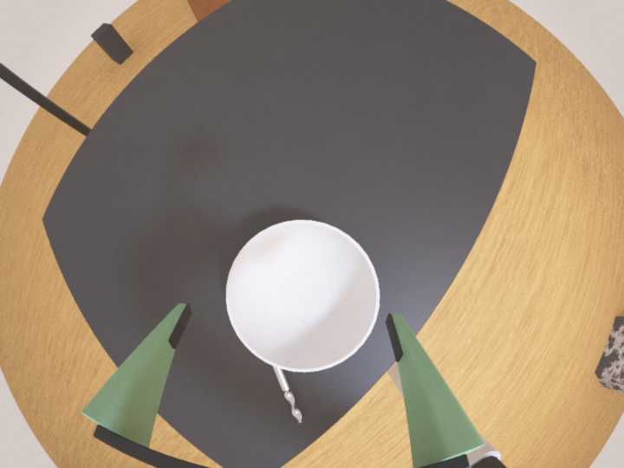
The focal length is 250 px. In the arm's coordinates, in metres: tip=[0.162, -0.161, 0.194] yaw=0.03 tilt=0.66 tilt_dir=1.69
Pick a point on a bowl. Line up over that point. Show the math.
Bowl: pixel (302, 295)
Spot straight below the gripper: (308, 290)
Offset right in the picture: about -0.007 m
Offset up in the picture: about -0.006 m
Picture right, in the arm's axes = (cos(yaw), sin(yaw)) = (cos(0.03), sin(0.03)) = (1.000, 0.030)
Picture up, in the arm's axes = (-sin(yaw), cos(yaw)) = (-0.030, 1.000)
Move = offset right * picture right + offset up * picture up = -0.007 * (1.000, 0.030) + (-0.006) * (-0.030, 1.000) = (-0.007, -0.006) m
New position = tip + move = (0.162, -0.161) + (-0.007, -0.006) = (0.155, -0.167) m
Distance to move = sqrt((-0.007)^2 + (-0.006)^2) = 0.009 m
Lined up before the move (within 0.02 m)? 0.009 < 0.02, so yes
